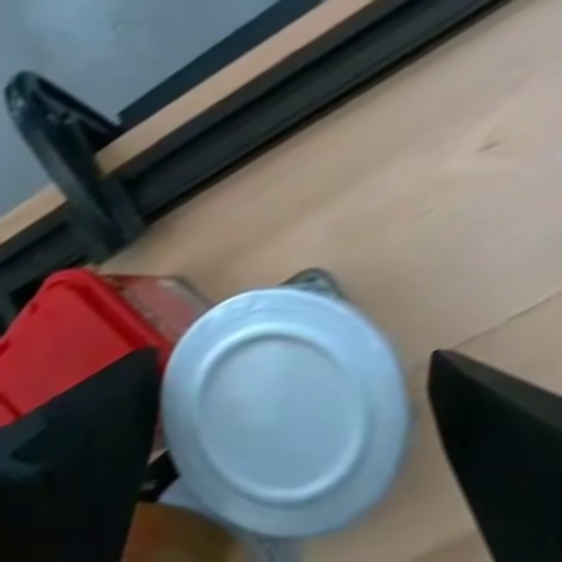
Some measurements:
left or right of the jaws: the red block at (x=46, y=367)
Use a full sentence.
With respect to the fingers, the red block at (x=46, y=367) is located on the left.
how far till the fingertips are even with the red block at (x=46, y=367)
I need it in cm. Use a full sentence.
Along the tool axis, the red block at (x=46, y=367) sits beyond the tool tip by 1.5 centimetres.
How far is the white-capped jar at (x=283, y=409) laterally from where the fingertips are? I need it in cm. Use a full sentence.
The lateral move that lines the hand up with the white-capped jar at (x=283, y=409) is 0.2 centimetres left.
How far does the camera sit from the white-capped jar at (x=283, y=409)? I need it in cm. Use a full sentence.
The picture puts the white-capped jar at (x=283, y=409) at a depth of 8.7 centimetres.
